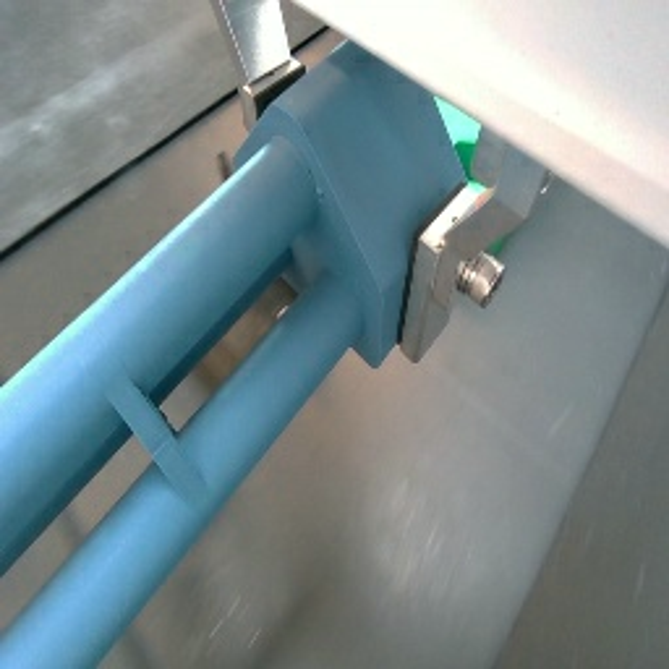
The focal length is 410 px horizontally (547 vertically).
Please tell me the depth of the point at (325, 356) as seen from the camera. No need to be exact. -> 12 cm
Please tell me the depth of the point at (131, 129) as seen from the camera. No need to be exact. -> 47 cm
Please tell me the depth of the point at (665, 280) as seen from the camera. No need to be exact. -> 36 cm
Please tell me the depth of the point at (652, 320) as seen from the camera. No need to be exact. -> 34 cm
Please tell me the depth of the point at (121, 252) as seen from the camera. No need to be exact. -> 41 cm
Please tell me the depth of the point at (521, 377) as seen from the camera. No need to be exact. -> 32 cm
